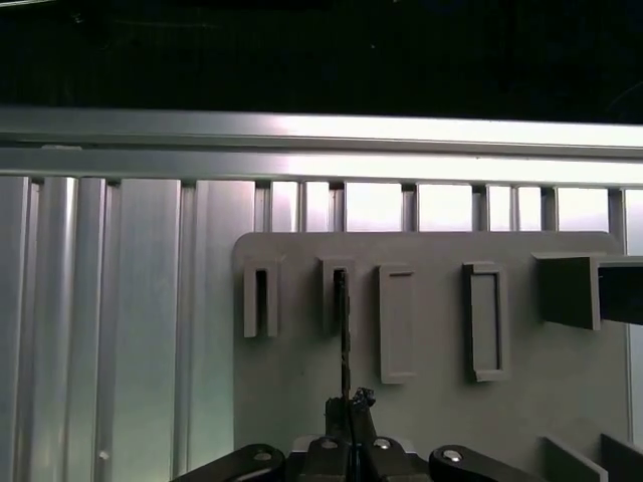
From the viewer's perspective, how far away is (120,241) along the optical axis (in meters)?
0.207

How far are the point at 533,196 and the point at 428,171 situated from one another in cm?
6.2

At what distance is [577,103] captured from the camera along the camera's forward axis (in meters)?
1.058

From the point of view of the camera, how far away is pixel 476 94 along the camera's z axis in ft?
3.408

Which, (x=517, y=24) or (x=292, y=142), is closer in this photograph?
(x=292, y=142)

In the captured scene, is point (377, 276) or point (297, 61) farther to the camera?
point (297, 61)

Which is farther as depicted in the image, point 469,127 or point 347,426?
point 469,127

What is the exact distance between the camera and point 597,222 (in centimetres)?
22.2

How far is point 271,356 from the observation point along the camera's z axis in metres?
0.203

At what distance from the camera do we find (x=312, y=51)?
40.08 inches

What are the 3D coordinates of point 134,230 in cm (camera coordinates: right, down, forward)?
(-9.7, -0.8, 20.7)

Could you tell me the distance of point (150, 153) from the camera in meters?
0.209

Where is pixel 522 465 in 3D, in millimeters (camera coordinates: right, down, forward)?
(107, 115, 207)

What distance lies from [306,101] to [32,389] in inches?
36.48

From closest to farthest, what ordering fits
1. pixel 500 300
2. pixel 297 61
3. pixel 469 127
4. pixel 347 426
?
pixel 347 426, pixel 500 300, pixel 469 127, pixel 297 61

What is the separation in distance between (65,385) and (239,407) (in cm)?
9.0

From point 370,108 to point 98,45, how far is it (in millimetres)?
698

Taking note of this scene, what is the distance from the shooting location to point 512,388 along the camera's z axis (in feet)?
0.684

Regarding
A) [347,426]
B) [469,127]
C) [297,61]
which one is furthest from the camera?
[297,61]

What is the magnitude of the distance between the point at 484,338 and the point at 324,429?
3.69 inches

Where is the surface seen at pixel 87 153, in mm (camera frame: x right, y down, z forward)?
(-122, -49, 207)

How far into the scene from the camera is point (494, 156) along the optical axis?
8.69 inches

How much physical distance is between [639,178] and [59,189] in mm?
319
